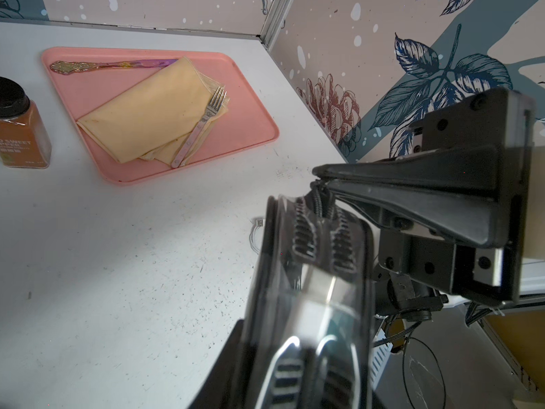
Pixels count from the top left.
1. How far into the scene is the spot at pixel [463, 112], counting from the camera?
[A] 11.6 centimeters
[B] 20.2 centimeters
A
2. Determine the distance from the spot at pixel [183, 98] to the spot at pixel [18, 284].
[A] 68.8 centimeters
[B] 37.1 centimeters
B
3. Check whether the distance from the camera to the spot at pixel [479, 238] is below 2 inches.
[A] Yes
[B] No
B
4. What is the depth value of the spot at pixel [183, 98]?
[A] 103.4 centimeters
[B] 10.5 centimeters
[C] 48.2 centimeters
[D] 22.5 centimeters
C
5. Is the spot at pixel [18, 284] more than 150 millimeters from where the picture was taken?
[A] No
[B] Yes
B
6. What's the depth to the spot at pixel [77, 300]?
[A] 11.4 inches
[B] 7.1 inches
A
